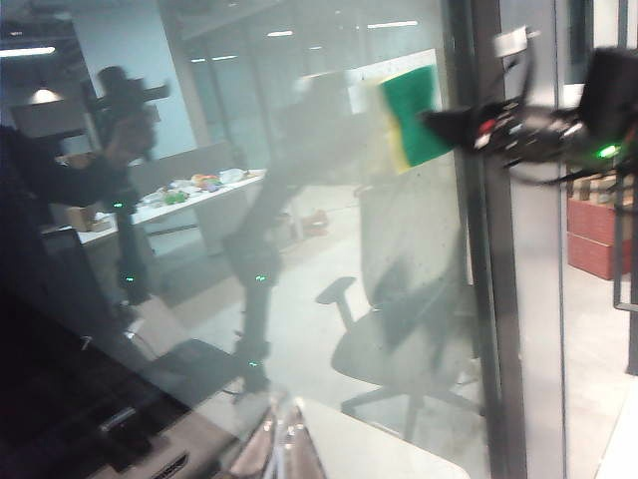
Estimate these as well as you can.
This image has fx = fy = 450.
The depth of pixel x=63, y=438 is 1.016 m.
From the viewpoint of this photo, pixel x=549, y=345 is 0.922 m away.
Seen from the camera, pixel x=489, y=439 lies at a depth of 0.936 m.
